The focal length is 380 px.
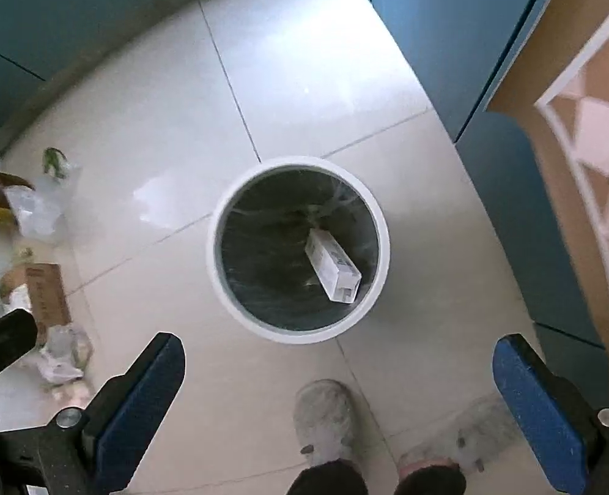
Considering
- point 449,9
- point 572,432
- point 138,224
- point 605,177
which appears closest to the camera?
point 572,432

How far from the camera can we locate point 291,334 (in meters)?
0.48

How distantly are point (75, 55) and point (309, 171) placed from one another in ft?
2.68

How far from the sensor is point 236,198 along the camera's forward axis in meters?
0.52

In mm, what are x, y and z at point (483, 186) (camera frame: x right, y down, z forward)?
(276, -92, 537)

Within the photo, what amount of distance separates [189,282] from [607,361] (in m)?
0.76

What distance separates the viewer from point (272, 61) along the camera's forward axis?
2.520ft

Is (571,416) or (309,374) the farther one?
(309,374)

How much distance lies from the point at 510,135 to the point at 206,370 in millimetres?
723

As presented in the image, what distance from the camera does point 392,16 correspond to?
0.55m

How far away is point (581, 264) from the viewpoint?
0.24 metres

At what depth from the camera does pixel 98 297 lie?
2.821 feet

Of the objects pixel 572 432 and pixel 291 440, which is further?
pixel 291 440

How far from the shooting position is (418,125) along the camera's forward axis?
696mm

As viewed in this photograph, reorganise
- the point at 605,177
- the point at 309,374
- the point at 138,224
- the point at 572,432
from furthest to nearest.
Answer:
the point at 138,224 > the point at 309,374 > the point at 605,177 > the point at 572,432

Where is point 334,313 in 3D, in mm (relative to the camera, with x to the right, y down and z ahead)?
(40, 91, 516)

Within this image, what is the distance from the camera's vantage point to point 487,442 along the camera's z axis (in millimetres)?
639

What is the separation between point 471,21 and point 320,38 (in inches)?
19.96

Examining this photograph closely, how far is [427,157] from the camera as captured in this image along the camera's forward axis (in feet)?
2.27

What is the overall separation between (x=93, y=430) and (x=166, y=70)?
3.132 ft

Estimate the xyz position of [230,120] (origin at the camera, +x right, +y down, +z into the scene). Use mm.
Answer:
(-165, -273, 786)

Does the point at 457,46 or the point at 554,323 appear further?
the point at 554,323

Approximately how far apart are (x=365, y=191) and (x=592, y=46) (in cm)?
32.6
